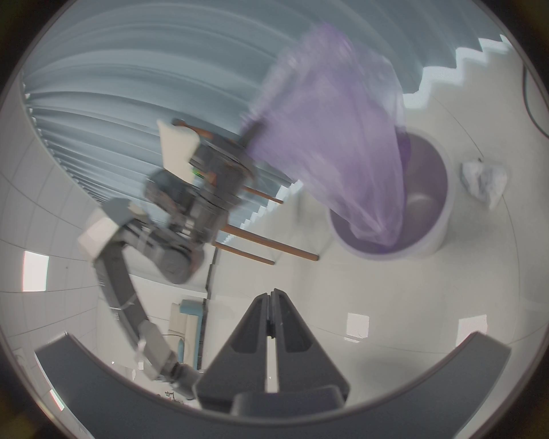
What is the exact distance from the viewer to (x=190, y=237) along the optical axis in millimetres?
186

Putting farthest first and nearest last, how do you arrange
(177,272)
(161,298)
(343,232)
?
(161,298) > (343,232) > (177,272)

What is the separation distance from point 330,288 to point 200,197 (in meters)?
0.512

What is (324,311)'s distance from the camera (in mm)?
472

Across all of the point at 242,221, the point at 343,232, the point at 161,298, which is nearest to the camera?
the point at 343,232

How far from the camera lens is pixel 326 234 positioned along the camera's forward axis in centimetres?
58.8

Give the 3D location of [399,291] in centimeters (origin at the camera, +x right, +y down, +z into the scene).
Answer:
(32.5, 18.3, 28.0)

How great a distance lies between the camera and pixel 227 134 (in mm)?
560

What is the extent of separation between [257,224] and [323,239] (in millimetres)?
840

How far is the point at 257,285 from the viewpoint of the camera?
1014mm

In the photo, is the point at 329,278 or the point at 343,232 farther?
the point at 329,278

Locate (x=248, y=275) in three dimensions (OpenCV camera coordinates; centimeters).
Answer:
(-22.0, 48.4, 123.1)

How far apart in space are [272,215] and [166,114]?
90.6 centimetres

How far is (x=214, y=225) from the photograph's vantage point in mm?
191

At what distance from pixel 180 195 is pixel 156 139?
0.816m

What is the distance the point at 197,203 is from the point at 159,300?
3785 mm

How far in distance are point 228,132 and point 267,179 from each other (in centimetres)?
42.0

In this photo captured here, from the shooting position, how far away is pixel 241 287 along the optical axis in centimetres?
129.8

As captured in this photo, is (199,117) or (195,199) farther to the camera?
(199,117)

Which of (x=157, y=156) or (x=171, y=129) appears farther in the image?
(x=157, y=156)

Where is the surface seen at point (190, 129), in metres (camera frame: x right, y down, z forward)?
(-0.321, -0.349, 0.467)

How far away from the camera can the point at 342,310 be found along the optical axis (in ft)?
1.342

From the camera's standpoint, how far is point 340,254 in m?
0.495
